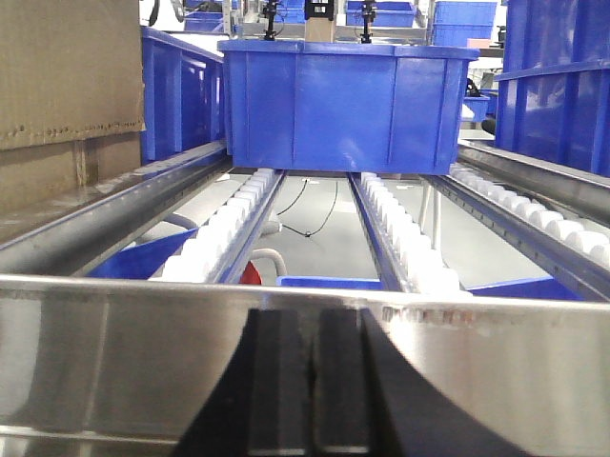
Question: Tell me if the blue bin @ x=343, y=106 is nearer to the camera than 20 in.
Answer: No

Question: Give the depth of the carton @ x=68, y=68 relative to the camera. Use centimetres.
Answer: About 39.1 cm

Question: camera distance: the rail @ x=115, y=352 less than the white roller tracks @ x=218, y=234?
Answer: Yes

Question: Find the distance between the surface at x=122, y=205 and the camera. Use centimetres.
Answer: About 40.7 cm

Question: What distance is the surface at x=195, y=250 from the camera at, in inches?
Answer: About 13.0 in

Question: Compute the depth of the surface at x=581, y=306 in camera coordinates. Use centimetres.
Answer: About 18.6 cm

